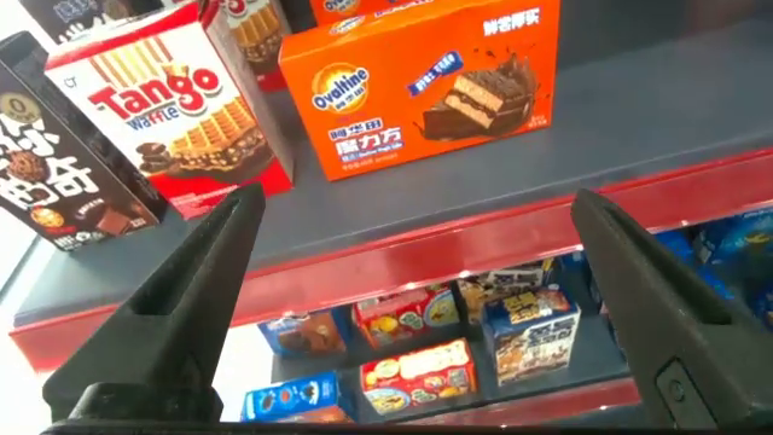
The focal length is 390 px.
physical length of the cracker box located at (428,375): 15 centimetres
distance between the cracker box located at (428,375) and the orange cake box located at (419,79): 40 centimetres
